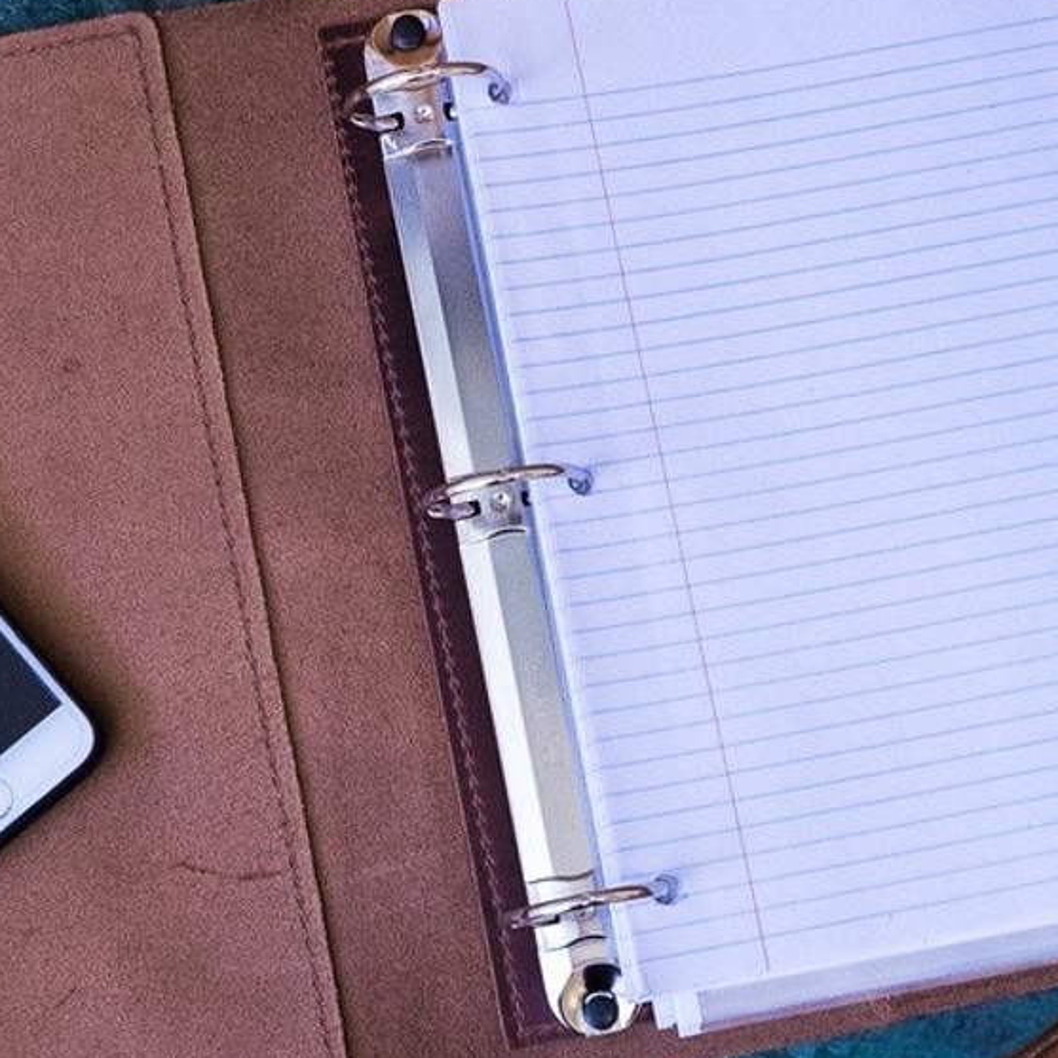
How far away does the metal binder ring at column 593, row 899 sit from the point where this was shot, in centimeters?
=> 78
Determine the distance from the three-ring binder mechanism at column 496, row 521 to the brown suede leather cover at column 403, row 584. Give it in centimeters.
=> 3
Tell me the distance from the viewpoint to the brown suede leather cover at column 403, row 584. Give it in centimeters.
=> 81
What's the length of the vector from the metal binder ring at column 593, row 899 to the lined paper at column 922, row 453, in centimeters?
=> 14
How far is the lined paper at column 922, row 453 from where the picture was taken, in centimeters?
=> 81
What is the Euclidean distance between pixel column 418, row 802 and pixel column 207, row 42, in centimeters?
=> 21
Is the three-ring binder mechanism at column 496, row 521 at less than 200 cm from the camera?
=> Yes.
